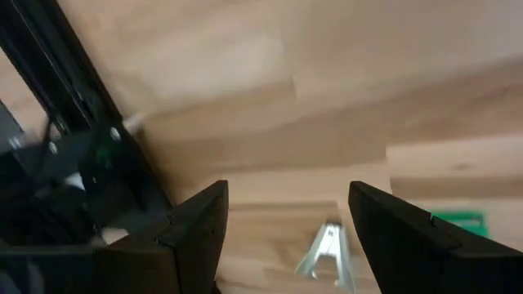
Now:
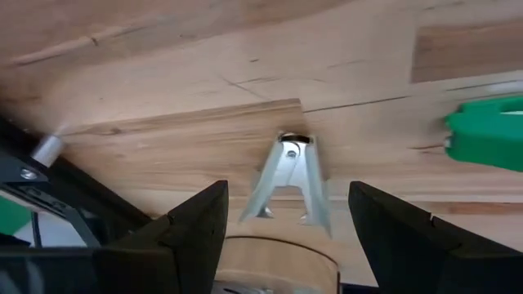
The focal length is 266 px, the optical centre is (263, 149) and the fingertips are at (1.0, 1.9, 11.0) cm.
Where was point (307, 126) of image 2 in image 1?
[340, 218]
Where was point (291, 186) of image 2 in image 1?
[329, 256]
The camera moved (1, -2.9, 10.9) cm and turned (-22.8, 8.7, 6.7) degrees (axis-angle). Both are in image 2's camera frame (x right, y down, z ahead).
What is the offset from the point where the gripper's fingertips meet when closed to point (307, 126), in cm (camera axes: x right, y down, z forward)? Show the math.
In image 1: (340, 218)
Lens distortion: small
Without the rotation = (340, 218) rotated by (22.8, -8.7, -6.7) degrees = (298, 103)
Disparity in y = 103 - 126 = -23 px
Pixels from centre = 103 - 149 = -46 px
Depth = (focal length * move down - pixels from centre * move ahead) / disparity = (266 * (-2.9) - (-46) * 10.9) / (-23) = (-771.4 - (-501.4)) / (-23) = -270 / (-23) = 11.7 cm
Right of the camera = (x - centre x) * depth / focal length = (307 - 263) * 11.7 / 266 = 1.9 cm
Down from the camera = (y - centre y) * depth / focal length = (126 - 149) * 11.7 / 266 = -1.0 cm
Offset = (right, down, depth) - fingertips = (1.9, -1.0, 11.7) - (1.0, 1.9, 11.0) = (0.9, -2.9, 0.7) cm
If I closed now, would that point be between the fingertips? no
